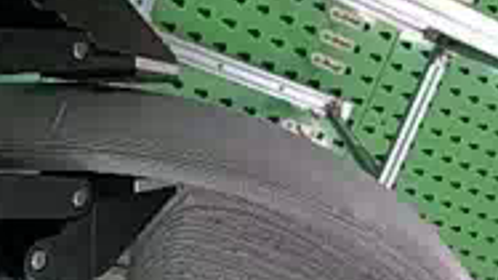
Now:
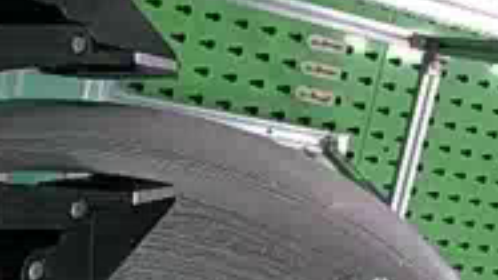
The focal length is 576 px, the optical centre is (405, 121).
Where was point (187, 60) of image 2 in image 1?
[217, 12]
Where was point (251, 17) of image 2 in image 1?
out of view
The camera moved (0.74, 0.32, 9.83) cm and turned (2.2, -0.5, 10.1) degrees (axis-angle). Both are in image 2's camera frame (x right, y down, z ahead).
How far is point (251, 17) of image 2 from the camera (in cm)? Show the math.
Same point in image 1: out of view, so can't triangulate
Depth ~ 104.1 cm
